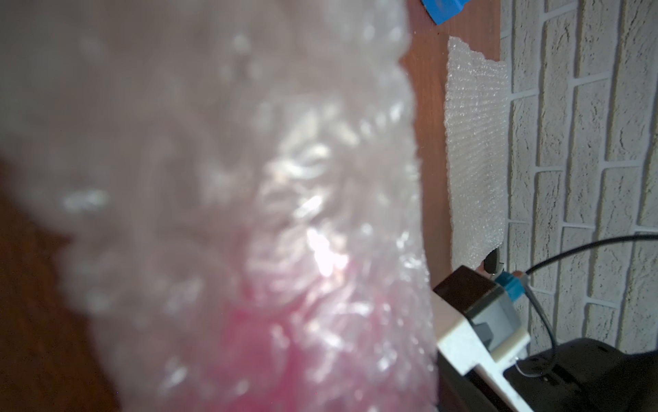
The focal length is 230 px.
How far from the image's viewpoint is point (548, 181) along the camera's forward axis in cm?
49.3

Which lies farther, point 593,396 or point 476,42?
point 476,42

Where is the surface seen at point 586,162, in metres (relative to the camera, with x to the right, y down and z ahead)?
(0.514, -0.090, 0.452)

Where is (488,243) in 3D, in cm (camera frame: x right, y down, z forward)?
(28.7, 5.3, 40.3)

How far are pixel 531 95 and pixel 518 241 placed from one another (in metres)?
0.306

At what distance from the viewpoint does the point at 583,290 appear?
1.615 ft

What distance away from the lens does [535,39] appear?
45.7 cm

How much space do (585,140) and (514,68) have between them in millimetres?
191

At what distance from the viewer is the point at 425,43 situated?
21.7cm

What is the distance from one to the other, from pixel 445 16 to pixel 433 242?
21.3 centimetres

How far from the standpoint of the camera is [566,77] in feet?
1.450

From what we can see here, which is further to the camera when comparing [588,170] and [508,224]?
[508,224]

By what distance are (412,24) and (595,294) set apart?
0.648 metres

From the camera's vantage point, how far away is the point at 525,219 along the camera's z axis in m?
0.535

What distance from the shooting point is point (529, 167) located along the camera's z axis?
50.9 cm

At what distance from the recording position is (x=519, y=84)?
487 mm

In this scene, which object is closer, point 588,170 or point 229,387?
point 229,387
